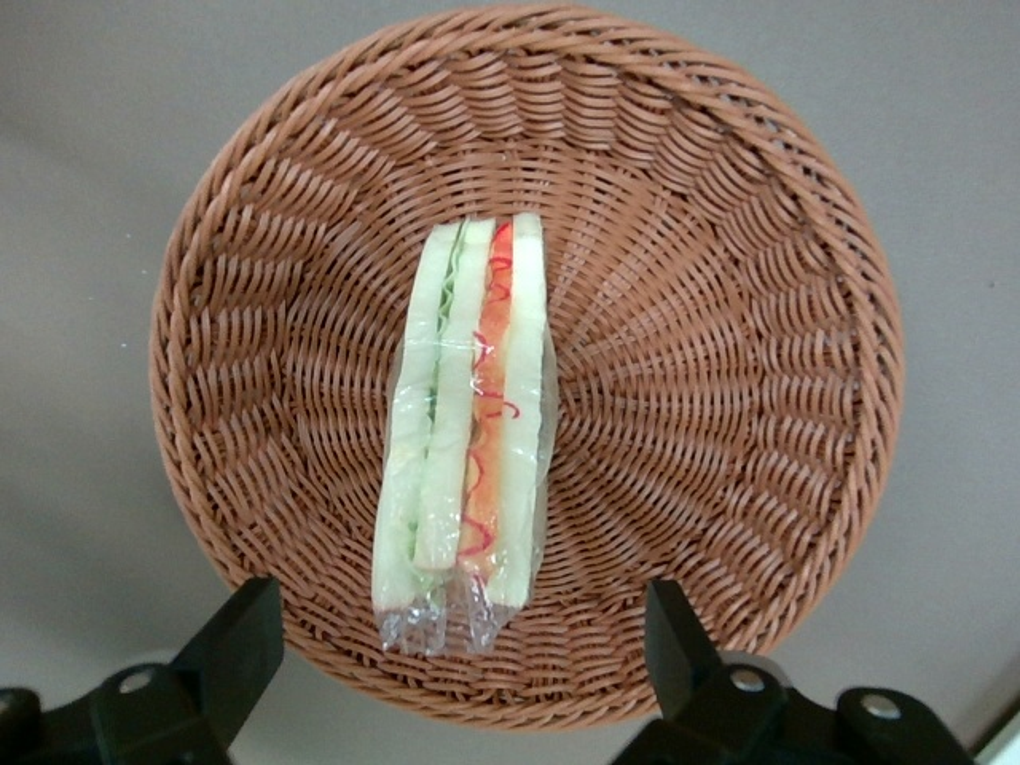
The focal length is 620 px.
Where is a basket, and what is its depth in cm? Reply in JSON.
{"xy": [717, 399], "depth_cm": 27.5}
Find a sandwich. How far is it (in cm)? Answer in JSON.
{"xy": [467, 418], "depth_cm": 20.0}
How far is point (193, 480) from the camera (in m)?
0.26
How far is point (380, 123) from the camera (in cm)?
23.3
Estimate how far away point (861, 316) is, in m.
0.22
